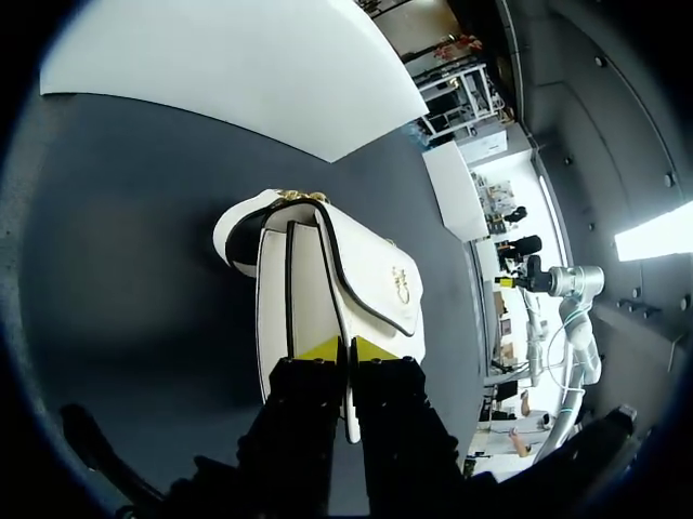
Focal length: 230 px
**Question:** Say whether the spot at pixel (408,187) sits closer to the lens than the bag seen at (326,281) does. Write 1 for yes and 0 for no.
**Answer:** 0

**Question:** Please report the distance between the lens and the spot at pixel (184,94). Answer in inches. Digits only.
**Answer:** 4.4

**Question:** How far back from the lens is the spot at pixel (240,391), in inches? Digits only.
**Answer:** 5.3

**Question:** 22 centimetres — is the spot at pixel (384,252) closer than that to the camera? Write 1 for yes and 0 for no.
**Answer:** 1

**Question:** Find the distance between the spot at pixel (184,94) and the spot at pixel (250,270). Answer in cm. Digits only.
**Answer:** 15.9

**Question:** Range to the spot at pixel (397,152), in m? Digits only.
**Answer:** 0.563

